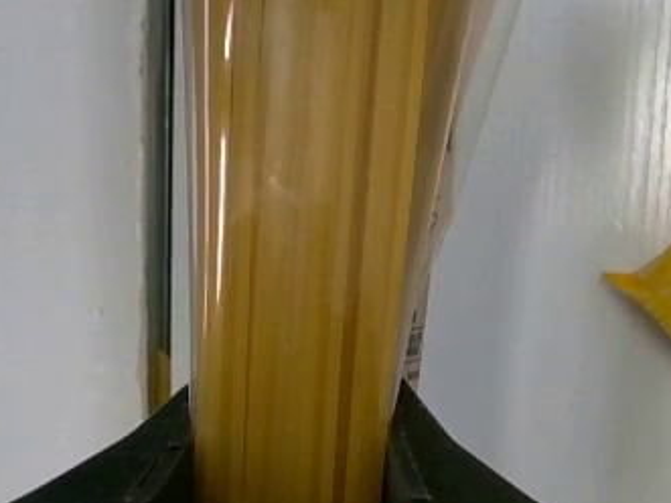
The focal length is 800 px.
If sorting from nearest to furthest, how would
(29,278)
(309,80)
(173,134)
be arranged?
1. (309,80)
2. (173,134)
3. (29,278)

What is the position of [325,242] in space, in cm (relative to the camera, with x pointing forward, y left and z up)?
(10.1, 0.1, 0.1)

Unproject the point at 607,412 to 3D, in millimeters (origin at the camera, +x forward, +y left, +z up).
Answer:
(294, -101, -60)

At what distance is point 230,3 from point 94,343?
290 mm

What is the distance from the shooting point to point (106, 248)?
1.194 feet

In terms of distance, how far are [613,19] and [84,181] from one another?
0.236 m

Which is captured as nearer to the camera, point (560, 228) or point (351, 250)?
point (351, 250)

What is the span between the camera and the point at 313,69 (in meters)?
0.101

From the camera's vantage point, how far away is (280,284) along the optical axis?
0.101 meters

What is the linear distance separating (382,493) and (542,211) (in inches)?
8.52

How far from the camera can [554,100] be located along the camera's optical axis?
0.300m

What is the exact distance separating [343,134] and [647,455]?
0.237 m

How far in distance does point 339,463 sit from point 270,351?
17 millimetres

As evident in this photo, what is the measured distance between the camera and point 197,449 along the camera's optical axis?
0.106m

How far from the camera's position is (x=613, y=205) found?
29.3cm

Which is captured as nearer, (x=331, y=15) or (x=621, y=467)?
(x=331, y=15)

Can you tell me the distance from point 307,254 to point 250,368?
16 mm

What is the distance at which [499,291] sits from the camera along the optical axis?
30.7 cm

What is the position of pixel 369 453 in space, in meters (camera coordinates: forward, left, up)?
(0.103, -0.004, -0.026)

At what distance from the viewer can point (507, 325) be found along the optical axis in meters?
0.307

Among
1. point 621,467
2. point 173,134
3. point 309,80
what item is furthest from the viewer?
point 173,134

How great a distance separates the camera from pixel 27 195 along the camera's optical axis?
1.244ft

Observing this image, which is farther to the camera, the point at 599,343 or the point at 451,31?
the point at 599,343
